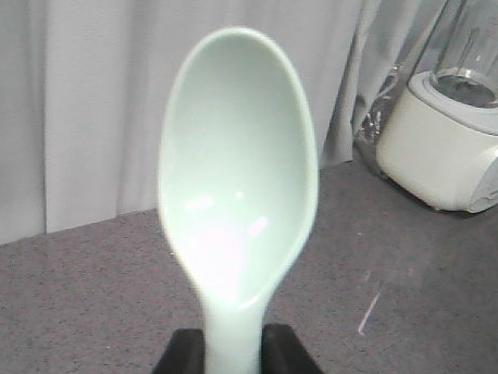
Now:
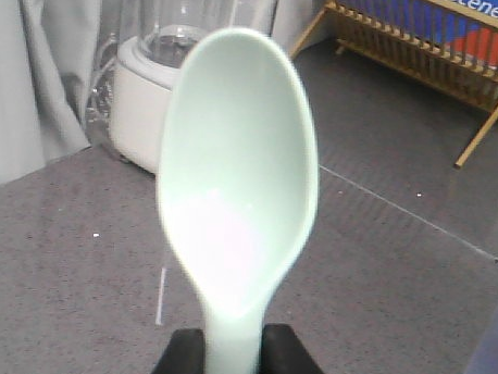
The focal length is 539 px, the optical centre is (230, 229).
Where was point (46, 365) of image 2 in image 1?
[324, 328]
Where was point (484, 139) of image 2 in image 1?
out of view
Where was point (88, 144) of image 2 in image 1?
[351, 158]
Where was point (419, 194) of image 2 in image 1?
out of view
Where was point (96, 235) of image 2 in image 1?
[359, 235]
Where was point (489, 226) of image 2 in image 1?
out of view
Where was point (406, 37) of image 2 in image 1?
out of view
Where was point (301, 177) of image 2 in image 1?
moved
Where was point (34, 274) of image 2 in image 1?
[311, 254]
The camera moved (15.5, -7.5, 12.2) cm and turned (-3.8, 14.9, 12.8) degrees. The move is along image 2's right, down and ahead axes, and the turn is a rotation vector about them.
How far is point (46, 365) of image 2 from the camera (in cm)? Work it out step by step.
Same point in image 1: (324, 328)
Lens distortion: small
With the camera's turn undone = (324, 328) rotated by (3.8, -14.9, -12.8) degrees = (199, 283)
Parallax in x = 199 - 46 = 153 px
Pixels from centre = 199 - 230 = -31 px
Depth = (focal length * move right - pixels from centre * move ahead) / parallax = (539 * 15.5 - (-31) * 12.2) / 153 = (8354.5 - (-378.2)) / 153 = 8732.7 / 153 = 57.1 cm
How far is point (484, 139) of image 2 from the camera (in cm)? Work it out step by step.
Same point in image 1: out of view, so can't triangulate
Depth ≈ 114.3 cm
